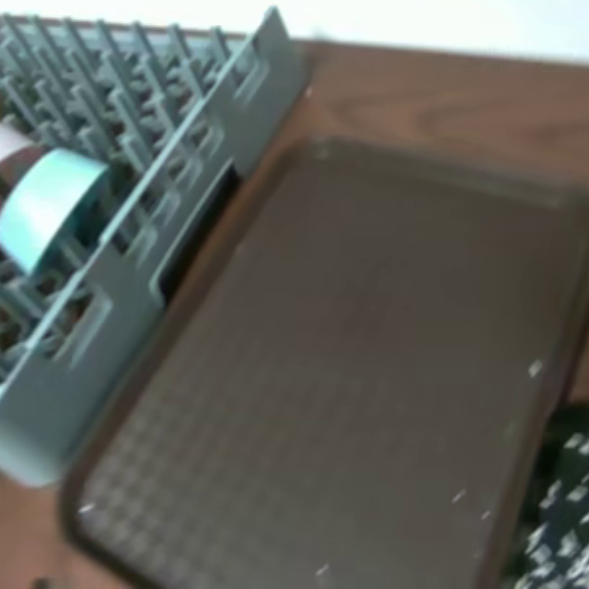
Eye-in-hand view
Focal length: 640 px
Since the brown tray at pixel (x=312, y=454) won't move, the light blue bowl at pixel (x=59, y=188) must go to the right in the image to meet it.
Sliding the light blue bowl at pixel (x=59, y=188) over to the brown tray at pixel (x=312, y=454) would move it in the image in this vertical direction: down.
